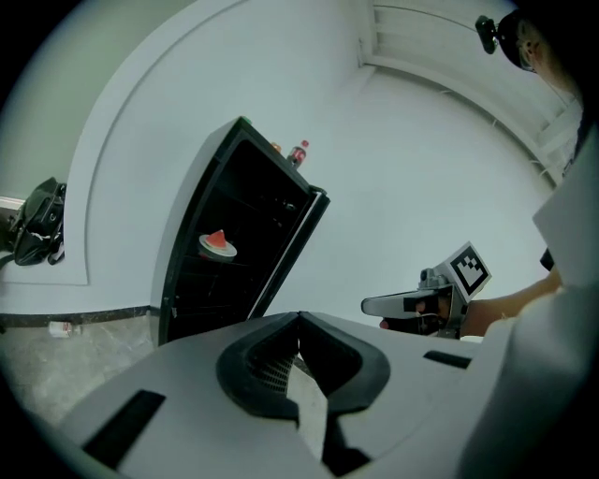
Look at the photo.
depth to the surface at [300, 245] (centimetres) = 54.4
depth of the red watermelon slice located at [217, 244] (centimetres) = 48.0
depth diff the surface at [336, 252] - the surface at [419, 295] (centimetres) = 68.5
the red watermelon slice located at [217, 244] distance from the surface at [419, 295] (centimetres) = 57.3
distance between the surface at [281, 297] and the surface at [336, 252] (centimetres) = 50.7
